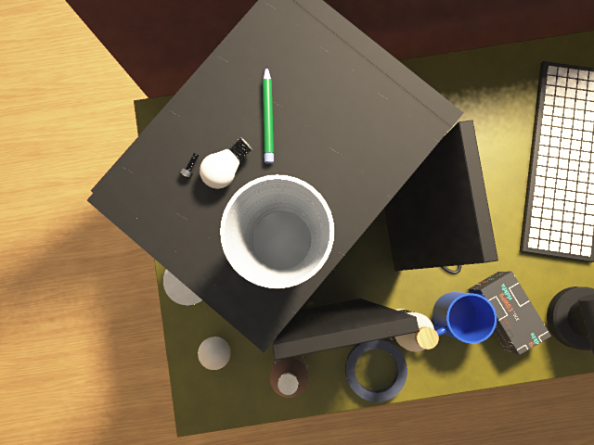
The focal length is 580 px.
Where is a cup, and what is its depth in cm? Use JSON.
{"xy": [277, 231], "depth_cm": 53.7}
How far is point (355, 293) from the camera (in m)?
1.057
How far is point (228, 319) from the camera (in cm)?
53.3
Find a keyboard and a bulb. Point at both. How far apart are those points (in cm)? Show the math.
Keyboard: at (561, 166), depth ≈ 105.9 cm
Bulb: at (224, 165), depth ≈ 51.7 cm
Gap in the image plane ≈ 54.7 cm
Depth gap = 105.9 - 51.7 = 54.2 cm
Total distance = sqrt(gap in the image plane^2 + depth gap^2) = sqrt(54.7^2 + 54.2^2) = 77.0 cm
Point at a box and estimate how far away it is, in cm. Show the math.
Pixel: (512, 312)
Opposite edges: (497, 320), (529, 300)
Size in pixels = sqrt((529 - 497)^2 + (320 - 300)^2) = 38 px
Real size ≈ 6.4 cm
Distance from the camera = focal length * real size / size in pixels = 580 * 6.4 / 38 = 97.7 cm
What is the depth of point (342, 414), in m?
1.693
